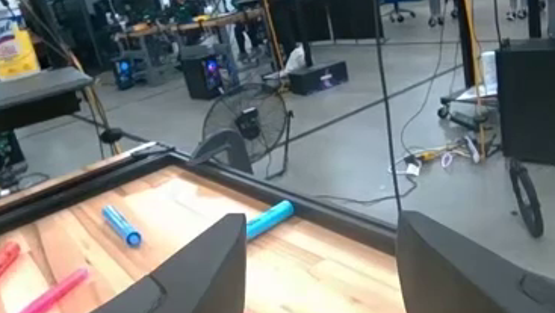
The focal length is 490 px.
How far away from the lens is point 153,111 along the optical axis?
519.3 cm

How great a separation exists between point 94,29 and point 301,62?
2747 millimetres

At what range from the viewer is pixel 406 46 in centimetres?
584.4

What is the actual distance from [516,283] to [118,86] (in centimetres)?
683.6

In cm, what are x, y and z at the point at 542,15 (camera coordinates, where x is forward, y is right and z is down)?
(314.7, 171.9, -91.4)

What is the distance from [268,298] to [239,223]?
34.1 cm

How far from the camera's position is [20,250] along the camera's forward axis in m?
0.620

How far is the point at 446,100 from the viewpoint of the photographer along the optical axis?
3247mm

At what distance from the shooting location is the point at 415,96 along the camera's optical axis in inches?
153.18

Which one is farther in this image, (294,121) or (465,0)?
(294,121)

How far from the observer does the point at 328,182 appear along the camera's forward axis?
274.7 centimetres

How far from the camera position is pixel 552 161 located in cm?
222.9

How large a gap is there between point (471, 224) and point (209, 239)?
210.1 cm

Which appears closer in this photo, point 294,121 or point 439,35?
point 294,121

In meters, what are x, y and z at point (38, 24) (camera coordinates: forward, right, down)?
(1.341, -0.659, -0.363)

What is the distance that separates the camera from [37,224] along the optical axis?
0.692m

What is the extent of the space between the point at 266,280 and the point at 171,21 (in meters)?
5.890

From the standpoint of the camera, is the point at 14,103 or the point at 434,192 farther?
the point at 434,192

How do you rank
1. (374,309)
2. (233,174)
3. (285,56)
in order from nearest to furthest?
(374,309) < (233,174) < (285,56)

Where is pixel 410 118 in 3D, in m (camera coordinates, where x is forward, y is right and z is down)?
(3.416, 0.928, -0.265)

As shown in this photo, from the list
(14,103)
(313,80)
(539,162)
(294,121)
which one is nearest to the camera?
(14,103)

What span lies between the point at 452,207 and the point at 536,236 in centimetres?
40.0

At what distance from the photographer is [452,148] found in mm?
2726
